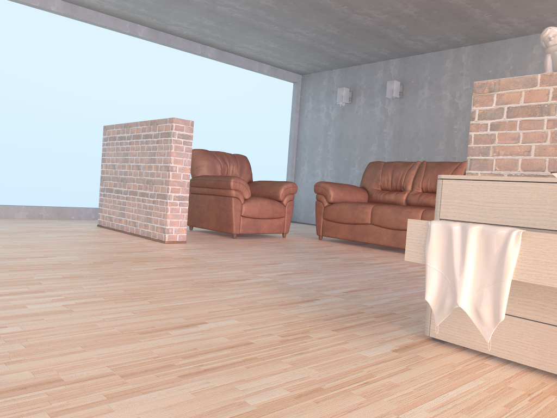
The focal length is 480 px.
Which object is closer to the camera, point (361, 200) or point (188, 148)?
point (188, 148)

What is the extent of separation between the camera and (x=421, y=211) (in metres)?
4.46

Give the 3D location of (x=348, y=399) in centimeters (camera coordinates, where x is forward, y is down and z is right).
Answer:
(121, 48, 18)

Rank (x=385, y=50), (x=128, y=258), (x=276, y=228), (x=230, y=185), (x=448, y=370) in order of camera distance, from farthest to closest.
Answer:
(x=385, y=50) > (x=276, y=228) > (x=230, y=185) > (x=128, y=258) > (x=448, y=370)

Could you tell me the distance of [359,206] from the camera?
195 inches

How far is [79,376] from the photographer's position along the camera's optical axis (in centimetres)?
123

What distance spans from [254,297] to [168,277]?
60cm

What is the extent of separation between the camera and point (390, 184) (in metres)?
5.53

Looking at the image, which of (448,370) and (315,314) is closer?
(448,370)

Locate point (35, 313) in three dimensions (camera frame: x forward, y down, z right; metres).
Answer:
(1.76, 0.38, -0.89)

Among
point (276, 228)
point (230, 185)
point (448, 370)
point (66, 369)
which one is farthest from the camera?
point (276, 228)

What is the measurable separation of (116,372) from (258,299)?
1.03 metres

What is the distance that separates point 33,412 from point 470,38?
5.95 metres

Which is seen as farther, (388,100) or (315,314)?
(388,100)

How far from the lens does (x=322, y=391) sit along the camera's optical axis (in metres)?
1.25

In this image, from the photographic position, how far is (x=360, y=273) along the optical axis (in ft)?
10.6

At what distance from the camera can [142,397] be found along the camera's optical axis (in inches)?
44.9

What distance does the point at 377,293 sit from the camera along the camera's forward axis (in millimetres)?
2591

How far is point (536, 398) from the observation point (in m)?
1.31

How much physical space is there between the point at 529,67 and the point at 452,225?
4866mm

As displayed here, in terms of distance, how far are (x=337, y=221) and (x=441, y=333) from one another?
135 inches

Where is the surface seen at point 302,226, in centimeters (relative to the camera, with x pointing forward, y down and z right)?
(743, 26, 37)

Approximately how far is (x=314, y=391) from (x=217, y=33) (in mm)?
5715
